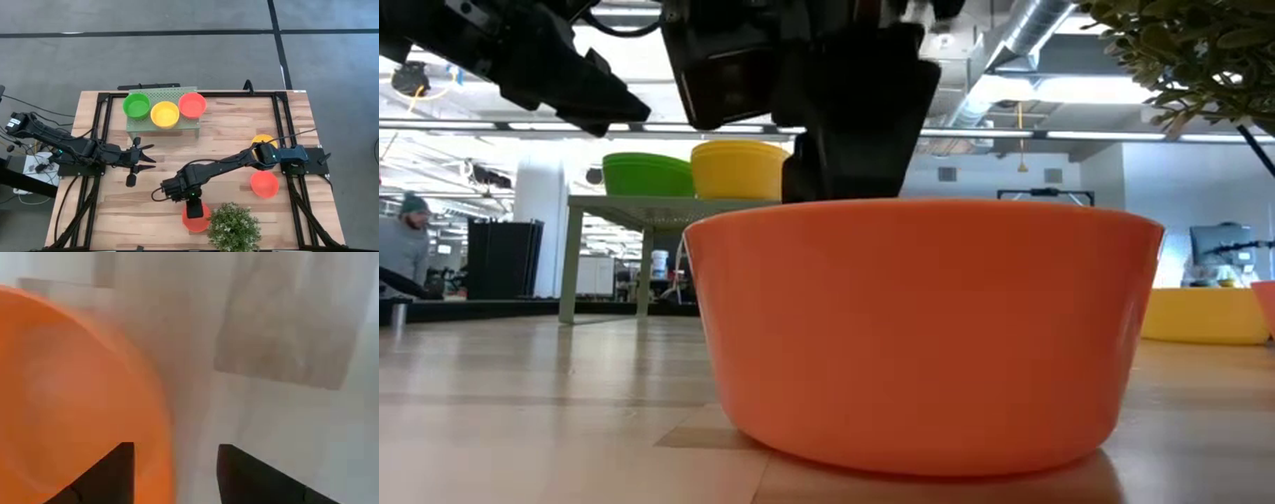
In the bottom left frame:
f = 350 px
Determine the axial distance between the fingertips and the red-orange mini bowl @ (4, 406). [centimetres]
~6 centimetres.
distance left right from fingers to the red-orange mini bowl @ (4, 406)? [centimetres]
Left: 8 centimetres.
